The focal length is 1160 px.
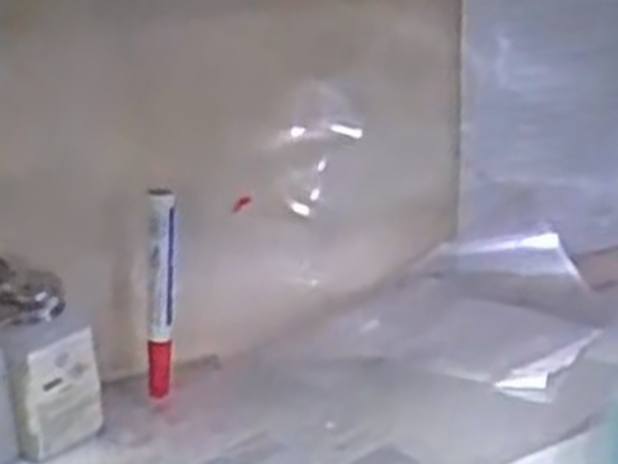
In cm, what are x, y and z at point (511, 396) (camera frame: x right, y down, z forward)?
(13.3, 10.8, 76.2)

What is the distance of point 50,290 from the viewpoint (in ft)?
2.277

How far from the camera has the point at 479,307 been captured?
84.3 centimetres

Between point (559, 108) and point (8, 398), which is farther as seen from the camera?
point (559, 108)

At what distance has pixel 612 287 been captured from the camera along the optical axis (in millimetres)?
880

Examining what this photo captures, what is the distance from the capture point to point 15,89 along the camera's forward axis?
0.763m

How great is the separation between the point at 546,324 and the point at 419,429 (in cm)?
15.5

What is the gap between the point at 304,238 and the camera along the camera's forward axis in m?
0.874

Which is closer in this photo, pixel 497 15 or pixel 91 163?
pixel 497 15

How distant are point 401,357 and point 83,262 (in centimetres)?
25.0

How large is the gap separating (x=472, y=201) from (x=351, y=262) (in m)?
0.104

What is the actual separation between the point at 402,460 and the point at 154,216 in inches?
8.31

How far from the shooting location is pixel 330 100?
2.671ft

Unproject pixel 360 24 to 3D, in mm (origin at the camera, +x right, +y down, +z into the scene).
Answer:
(35, -143, 801)

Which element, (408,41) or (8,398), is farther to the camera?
(408,41)

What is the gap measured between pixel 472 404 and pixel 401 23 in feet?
0.863

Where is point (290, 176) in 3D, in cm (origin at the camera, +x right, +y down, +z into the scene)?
(-1.3, -4.1, 84.4)

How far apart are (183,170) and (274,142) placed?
68mm

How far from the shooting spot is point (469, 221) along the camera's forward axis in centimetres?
89.1

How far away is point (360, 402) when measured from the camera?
75.8 cm

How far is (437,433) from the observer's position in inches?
28.55
